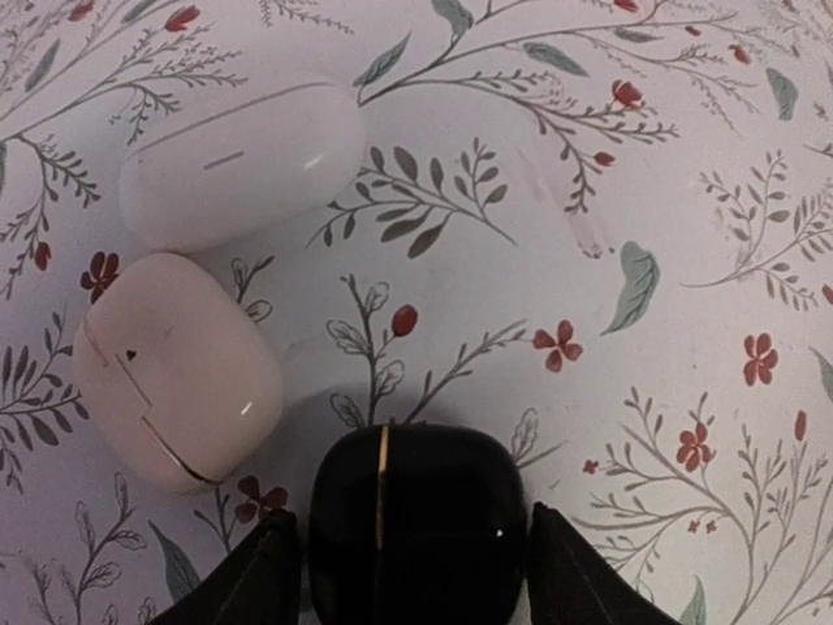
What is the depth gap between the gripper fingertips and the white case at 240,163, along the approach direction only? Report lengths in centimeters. For the fingertips to be even with the white case at 240,163, the arm must advance 3 cm.
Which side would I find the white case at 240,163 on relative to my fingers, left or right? To grasp the white case at 240,163, the jaws have to slide left.
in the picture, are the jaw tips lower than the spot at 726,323 Yes.
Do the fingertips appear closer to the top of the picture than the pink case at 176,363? No.
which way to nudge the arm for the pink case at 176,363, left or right The pink case at 176,363 lies to the gripper's left.
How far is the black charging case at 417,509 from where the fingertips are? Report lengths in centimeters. The Euclidean distance from the gripper fingertips to the black charging case at 417,509 is 2 cm.
